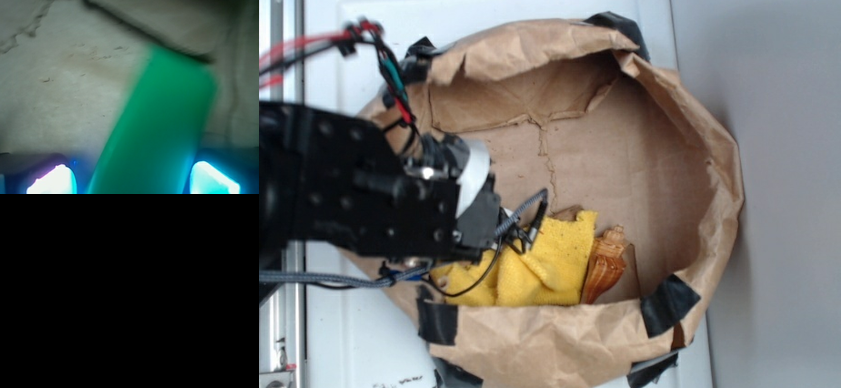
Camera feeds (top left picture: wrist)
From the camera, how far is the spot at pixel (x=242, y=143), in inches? 3.0 in
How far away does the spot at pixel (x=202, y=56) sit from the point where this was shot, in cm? 7.9 cm
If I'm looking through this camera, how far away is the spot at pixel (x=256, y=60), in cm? 8.3 cm
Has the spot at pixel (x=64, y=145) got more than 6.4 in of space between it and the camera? no
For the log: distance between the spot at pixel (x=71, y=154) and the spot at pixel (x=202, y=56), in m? 0.073 m
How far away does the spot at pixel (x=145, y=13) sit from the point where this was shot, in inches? 3.1 in
